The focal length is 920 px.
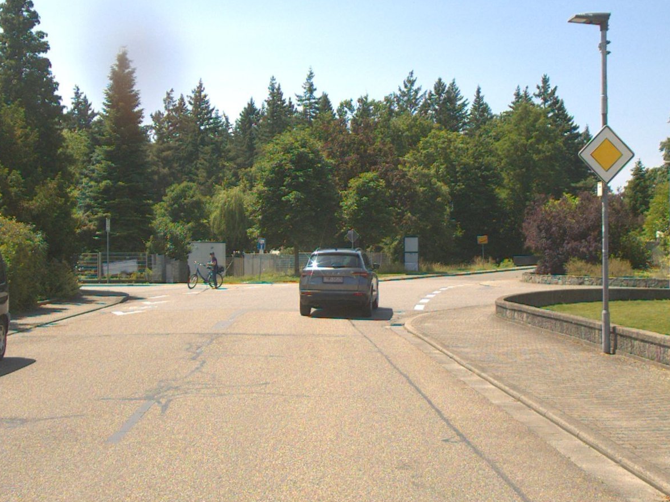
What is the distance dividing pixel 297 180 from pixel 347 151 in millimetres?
14569

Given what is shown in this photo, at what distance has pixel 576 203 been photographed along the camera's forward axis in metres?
55.3

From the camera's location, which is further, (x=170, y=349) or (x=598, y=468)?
(x=170, y=349)

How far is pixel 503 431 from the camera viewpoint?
8.04 metres

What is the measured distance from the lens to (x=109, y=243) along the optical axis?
2195 inches

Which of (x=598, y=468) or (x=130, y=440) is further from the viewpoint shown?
(x=130, y=440)

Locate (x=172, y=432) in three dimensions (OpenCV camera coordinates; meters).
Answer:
(-1.39, 1.48, 7.80)

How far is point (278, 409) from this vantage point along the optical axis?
903 centimetres

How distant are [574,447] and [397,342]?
868cm

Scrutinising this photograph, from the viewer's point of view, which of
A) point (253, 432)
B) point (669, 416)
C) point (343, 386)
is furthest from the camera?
point (343, 386)

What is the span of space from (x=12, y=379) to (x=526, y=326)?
10.4 metres

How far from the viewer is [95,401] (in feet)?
31.2

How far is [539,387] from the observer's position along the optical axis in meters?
10.6

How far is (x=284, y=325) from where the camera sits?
1936 cm

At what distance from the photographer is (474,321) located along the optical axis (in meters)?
19.8

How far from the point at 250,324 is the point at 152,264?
1402 inches

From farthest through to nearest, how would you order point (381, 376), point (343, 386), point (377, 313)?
point (377, 313) > point (381, 376) > point (343, 386)

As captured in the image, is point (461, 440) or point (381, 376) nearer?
point (461, 440)

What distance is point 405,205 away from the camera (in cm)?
6937

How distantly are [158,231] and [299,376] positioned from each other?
47.2m

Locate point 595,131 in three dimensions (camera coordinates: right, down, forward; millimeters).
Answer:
(3869, -1685, 13759)

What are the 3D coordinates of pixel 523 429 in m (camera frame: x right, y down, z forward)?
(1.67, 1.51, 8.21)

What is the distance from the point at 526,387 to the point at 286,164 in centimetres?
5026
